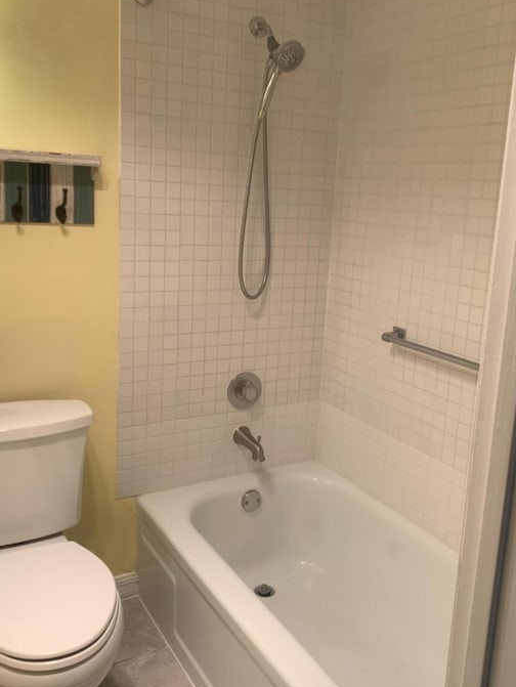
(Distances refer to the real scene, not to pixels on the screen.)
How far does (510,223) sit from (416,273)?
1538 millimetres

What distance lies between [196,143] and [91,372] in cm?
84

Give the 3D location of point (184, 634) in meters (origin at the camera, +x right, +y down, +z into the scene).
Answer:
(-0.23, 0.92, 2.16)

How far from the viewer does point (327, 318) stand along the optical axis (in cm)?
263

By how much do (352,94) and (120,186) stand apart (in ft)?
3.03

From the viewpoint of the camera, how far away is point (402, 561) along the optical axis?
2210mm

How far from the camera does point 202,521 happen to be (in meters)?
2.41

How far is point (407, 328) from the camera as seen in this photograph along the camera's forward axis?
222 cm

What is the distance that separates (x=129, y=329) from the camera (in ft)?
7.43

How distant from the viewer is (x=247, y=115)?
7.50 feet

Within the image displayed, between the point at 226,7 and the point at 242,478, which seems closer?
the point at 226,7

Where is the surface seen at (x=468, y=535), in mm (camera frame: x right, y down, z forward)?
(235, 214, 744)

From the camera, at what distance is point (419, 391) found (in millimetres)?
2183

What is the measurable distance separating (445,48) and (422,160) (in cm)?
33

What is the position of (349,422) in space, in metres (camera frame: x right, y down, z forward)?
(0.35, 0.30, 2.54)

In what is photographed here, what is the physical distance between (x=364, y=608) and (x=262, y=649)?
733 mm

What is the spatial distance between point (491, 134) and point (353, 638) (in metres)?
1.62

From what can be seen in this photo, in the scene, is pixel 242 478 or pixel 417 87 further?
pixel 242 478

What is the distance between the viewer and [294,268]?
252 centimetres

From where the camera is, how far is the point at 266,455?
2636 mm

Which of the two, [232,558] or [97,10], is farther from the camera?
[232,558]
